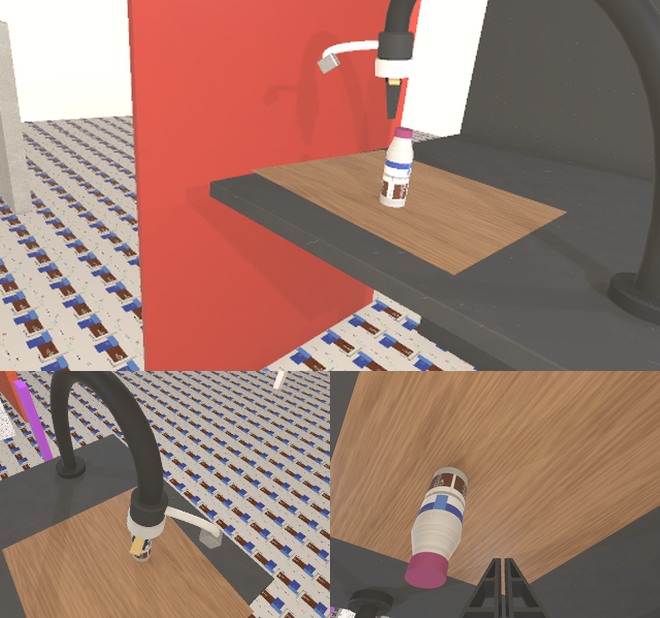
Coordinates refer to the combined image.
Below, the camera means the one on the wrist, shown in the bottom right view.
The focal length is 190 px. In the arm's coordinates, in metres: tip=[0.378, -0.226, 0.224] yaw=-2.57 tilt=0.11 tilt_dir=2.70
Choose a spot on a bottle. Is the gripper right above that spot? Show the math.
Bottle: at (437, 529)
Where the gripper would land: (493, 465)
Gap right in the image ≈ -0.051 m
Gap up in the image ≈ -0.003 m
Image right, in the arm's axes = (cos(yaw), sin(yaw)) = (cos(-2.57), sin(-2.57)) = (-0.841, -0.541)
Image up, in the arm's axes = (-sin(yaw), cos(yaw)) = (0.541, -0.841)
Move = gap right * image right + gap up * image up = -0.051 * (-0.841, -0.541) + (-0.003) * (0.541, -0.841) = (0.041, 0.030) m
Target = tip + move = (0.378, -0.226) + (0.041, 0.030) = (0.419, -0.196) m
Length of the move = sqrt(0.041^2 + 0.030^2) = 0.051 m
Lined up (within 0.02 m)? 0.051 >= 0.02, so no
